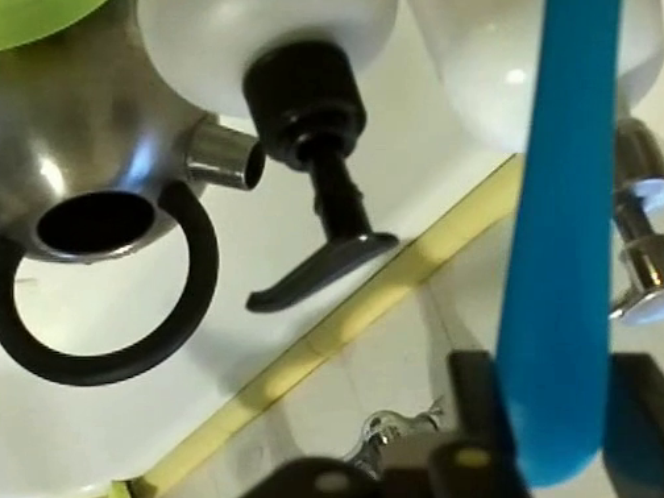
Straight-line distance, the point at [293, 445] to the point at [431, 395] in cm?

15.6 centimetres

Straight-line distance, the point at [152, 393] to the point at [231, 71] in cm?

55.4 centimetres

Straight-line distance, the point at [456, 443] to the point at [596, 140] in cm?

6.9 centimetres

